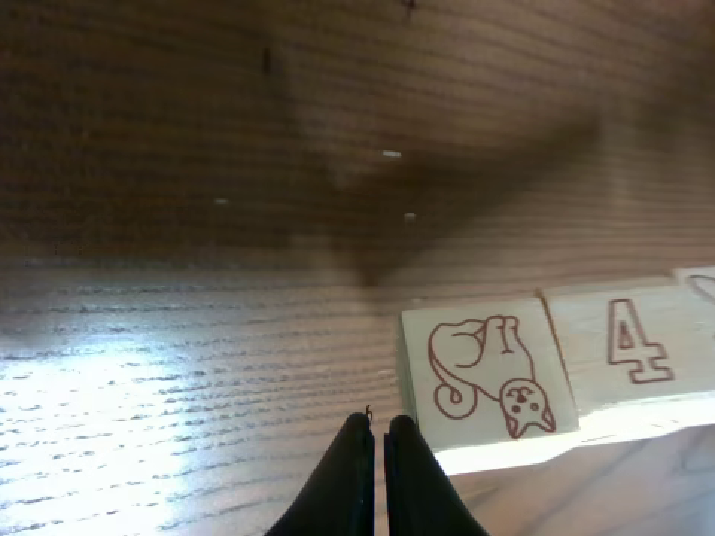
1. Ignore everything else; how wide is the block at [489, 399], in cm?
3.0 cm.
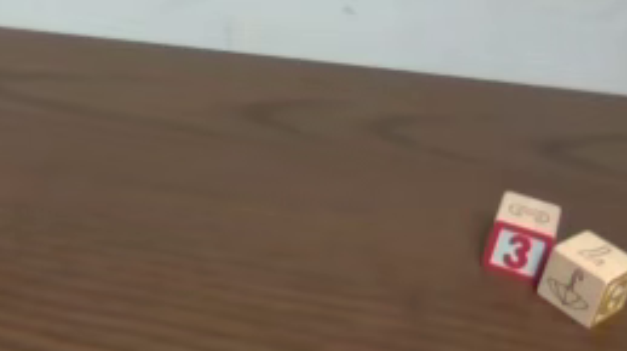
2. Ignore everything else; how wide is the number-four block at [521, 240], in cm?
2.7 cm.
